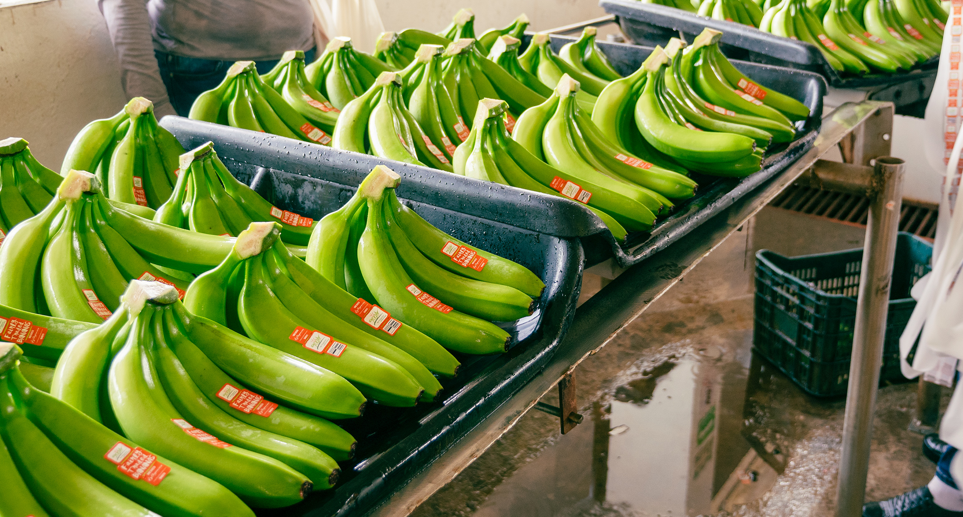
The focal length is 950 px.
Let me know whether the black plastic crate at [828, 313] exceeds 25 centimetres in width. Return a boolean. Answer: true
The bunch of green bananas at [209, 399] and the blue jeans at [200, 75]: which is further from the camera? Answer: blue jeans
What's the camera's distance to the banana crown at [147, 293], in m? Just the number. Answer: 0.877
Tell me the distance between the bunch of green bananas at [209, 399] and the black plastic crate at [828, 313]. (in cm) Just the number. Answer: 140.3
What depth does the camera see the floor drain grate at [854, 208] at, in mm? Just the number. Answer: 2730
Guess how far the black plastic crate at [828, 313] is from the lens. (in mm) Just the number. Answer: 1920
